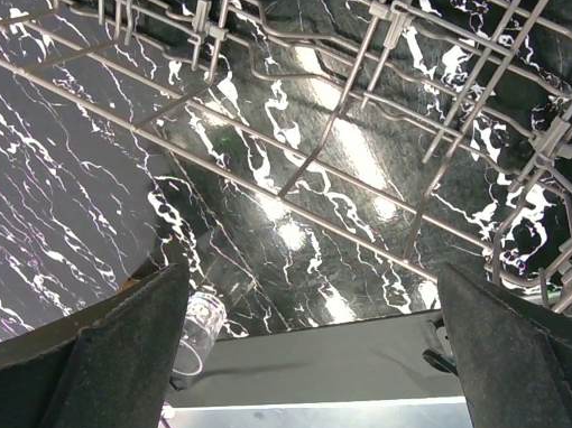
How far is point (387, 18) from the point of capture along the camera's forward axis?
0.265 m

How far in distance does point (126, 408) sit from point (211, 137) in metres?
0.301

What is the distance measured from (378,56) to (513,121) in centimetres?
9.7

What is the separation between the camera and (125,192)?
46.3 cm

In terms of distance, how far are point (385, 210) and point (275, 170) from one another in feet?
0.323

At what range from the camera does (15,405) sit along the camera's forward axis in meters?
0.068

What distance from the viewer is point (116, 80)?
1.267 feet

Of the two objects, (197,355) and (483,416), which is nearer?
(483,416)

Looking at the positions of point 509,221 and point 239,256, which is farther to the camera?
point 239,256

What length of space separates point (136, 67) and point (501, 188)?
1.003 ft

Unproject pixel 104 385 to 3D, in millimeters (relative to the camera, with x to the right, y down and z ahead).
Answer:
(-38, 36, 95)

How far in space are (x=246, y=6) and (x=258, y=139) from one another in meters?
0.102

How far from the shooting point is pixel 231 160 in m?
0.389

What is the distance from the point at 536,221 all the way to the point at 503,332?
25.9 centimetres

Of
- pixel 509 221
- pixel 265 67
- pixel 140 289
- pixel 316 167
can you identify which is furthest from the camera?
pixel 316 167

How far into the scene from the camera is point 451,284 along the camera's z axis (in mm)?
133

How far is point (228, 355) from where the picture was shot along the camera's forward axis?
1.840 ft

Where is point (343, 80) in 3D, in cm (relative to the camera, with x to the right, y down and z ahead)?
(4.1, -9.5, 30.9)

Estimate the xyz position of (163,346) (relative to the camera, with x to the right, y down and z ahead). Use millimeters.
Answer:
(-35, 38, 128)

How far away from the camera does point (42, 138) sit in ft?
1.520

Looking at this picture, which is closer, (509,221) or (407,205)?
(509,221)

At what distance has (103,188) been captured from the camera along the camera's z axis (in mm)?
471

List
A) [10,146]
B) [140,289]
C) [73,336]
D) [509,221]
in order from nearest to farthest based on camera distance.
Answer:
[73,336]
[140,289]
[509,221]
[10,146]
